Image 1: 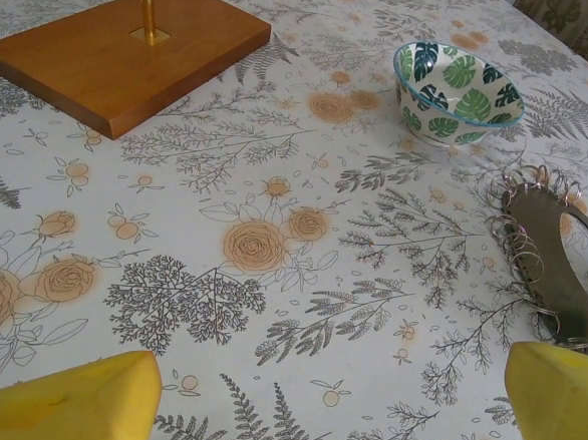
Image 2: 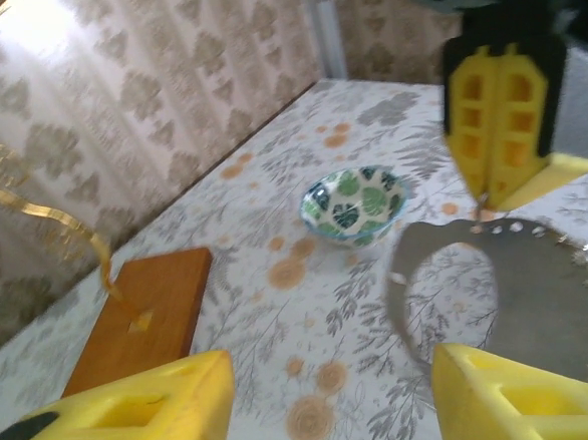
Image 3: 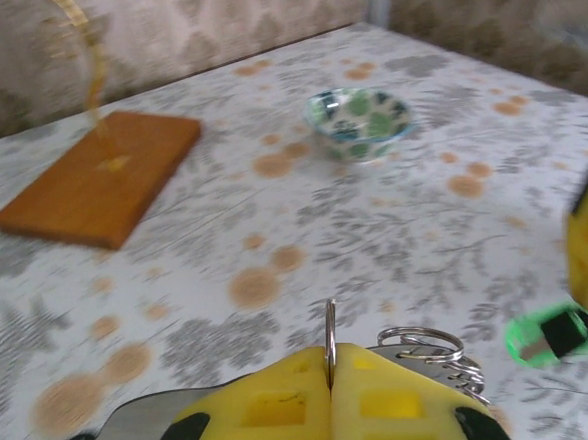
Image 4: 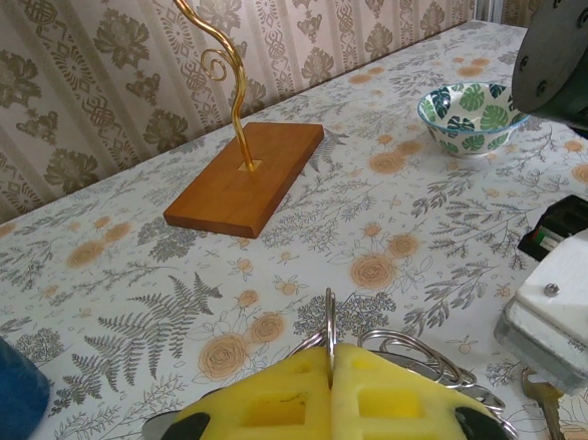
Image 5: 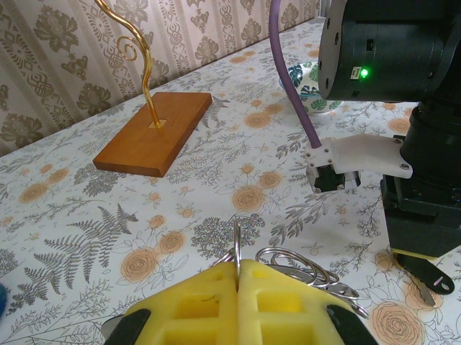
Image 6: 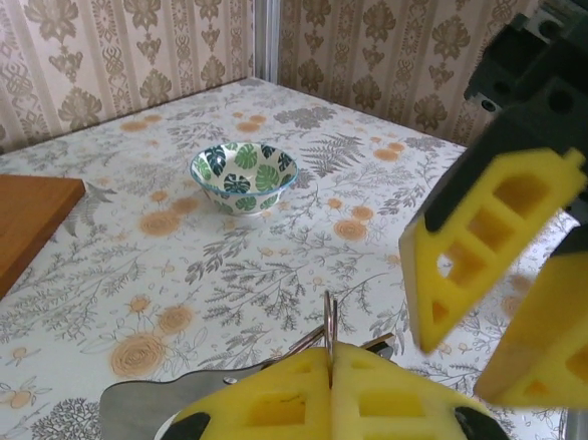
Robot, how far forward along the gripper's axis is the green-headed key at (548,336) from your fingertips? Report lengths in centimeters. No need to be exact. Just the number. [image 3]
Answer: 6
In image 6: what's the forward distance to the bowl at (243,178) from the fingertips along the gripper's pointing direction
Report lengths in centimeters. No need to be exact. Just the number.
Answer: 41
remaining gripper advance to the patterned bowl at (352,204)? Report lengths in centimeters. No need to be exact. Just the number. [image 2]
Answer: 39
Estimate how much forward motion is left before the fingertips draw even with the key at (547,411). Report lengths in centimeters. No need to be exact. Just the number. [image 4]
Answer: 10
